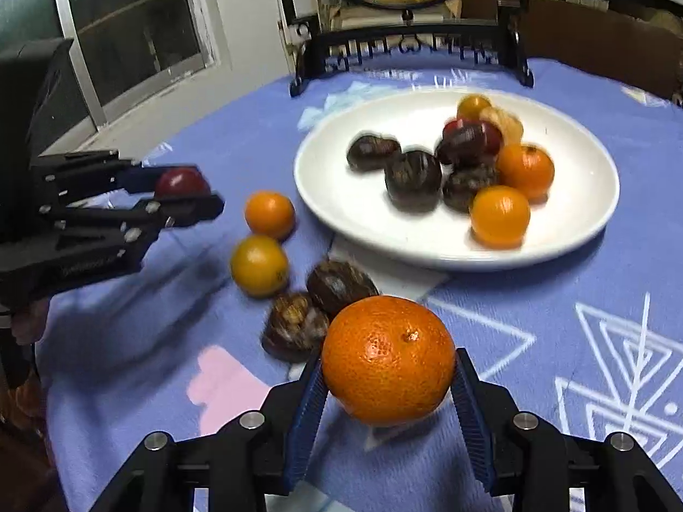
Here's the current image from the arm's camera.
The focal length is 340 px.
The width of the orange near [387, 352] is 4.3 centimeters.
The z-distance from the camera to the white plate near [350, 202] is 24.4 centimeters.
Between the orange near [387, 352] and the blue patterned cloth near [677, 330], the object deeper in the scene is the blue patterned cloth.
